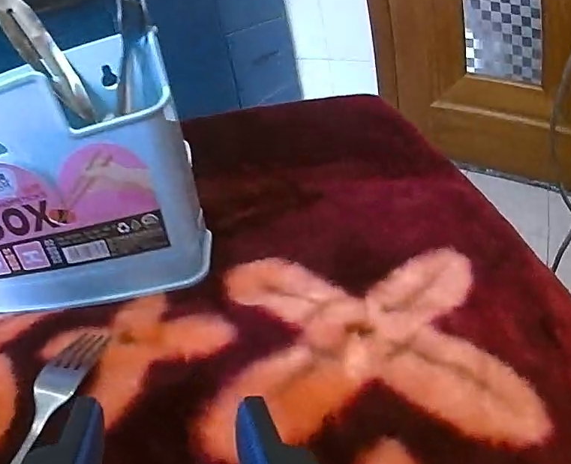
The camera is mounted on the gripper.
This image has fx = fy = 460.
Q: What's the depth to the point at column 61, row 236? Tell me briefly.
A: In this image, the depth of the point at column 61, row 236 is roughly 23.3 cm.
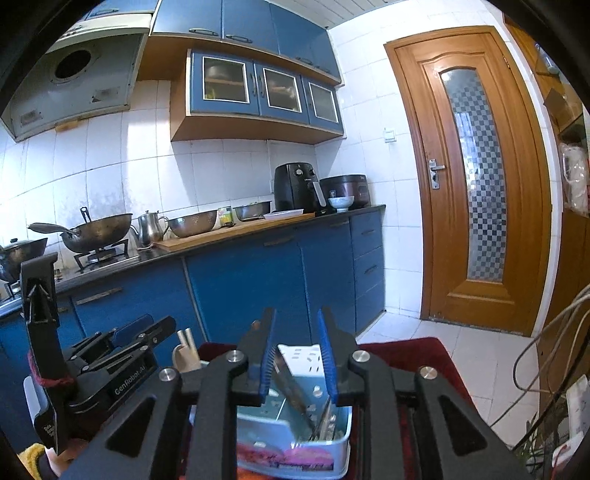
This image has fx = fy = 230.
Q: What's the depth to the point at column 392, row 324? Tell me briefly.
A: In this image, the depth of the point at column 392, row 324 is roughly 143.1 cm.
